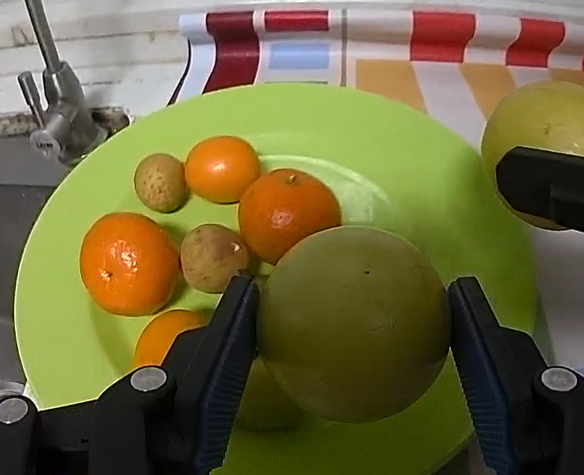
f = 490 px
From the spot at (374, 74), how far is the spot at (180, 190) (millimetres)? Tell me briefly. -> As the crow flies, the spot at (374, 74) to the spot at (180, 190) is 158 mm.
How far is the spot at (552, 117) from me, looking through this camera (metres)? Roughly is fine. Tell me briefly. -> The spot at (552, 117) appears at a camera distance of 0.12 m.
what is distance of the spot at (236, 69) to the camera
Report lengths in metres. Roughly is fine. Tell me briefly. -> The spot at (236, 69) has a depth from the camera of 0.31 m.
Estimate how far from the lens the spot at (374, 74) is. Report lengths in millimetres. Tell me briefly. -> The z-distance from the camera to the spot at (374, 74) is 301 mm.
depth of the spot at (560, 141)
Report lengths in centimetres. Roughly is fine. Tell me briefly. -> From the viewpoint of this photo, the spot at (560, 141) is 12 cm away.
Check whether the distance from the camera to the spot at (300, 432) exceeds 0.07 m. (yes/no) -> Yes
